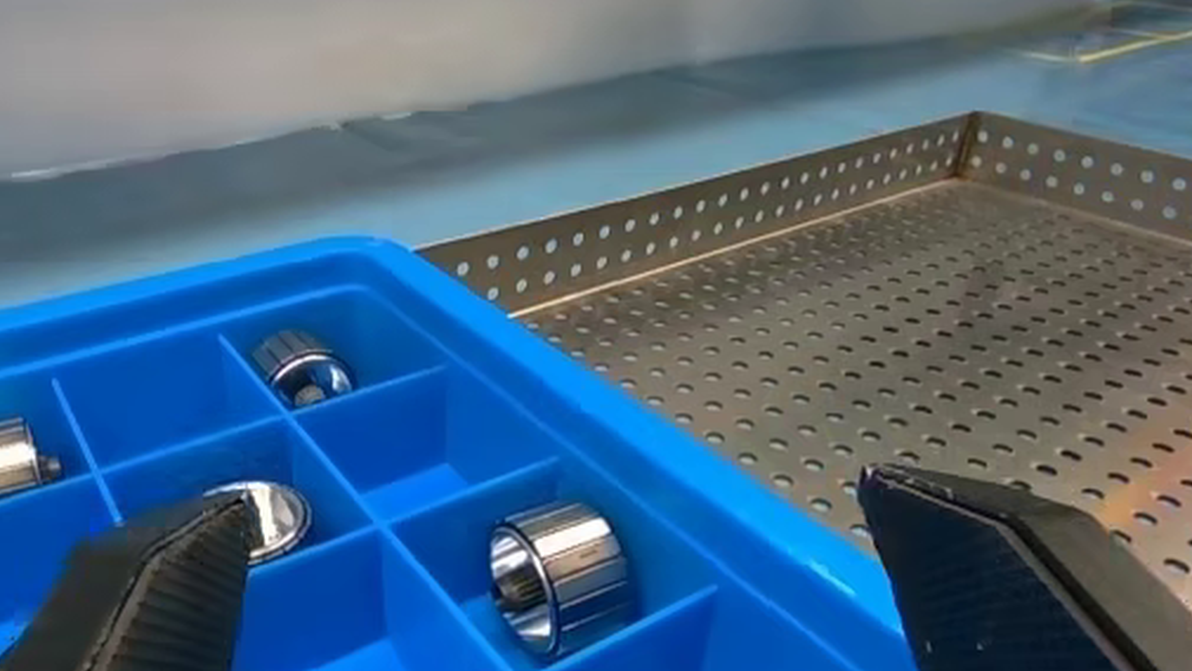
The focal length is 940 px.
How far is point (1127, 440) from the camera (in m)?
0.31
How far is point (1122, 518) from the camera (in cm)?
27.2
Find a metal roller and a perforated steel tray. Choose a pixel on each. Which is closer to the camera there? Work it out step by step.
Metal roller: at (558, 570), depth ~ 20.2 cm
Perforated steel tray: at (973, 294), depth ~ 40.6 cm
Compare the depths: 20.2 < 40.6
Closer to the camera: metal roller
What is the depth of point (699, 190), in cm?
43.6
